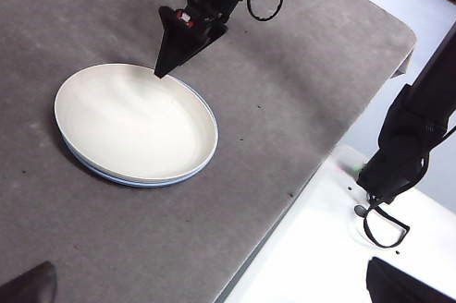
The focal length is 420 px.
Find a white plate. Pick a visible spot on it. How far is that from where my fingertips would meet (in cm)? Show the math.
Where the fingertips would meet: at (216, 271), depth ≈ 12.3 cm
White plate: at (141, 127), depth ≈ 55.2 cm
Forward = object depth - fingertip depth = 55.2 - 12.3 = 42.9 cm
Right of the fingertips ≈ -9.5 cm
Down from the fingertips ≈ -8.6 cm
Distance = √(forward² + right² + down²) = √(42.9² + (-9.5)² + (-8.6)²) = 44.8 cm
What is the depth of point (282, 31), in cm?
79.5
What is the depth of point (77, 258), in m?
0.43
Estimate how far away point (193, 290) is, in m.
0.45
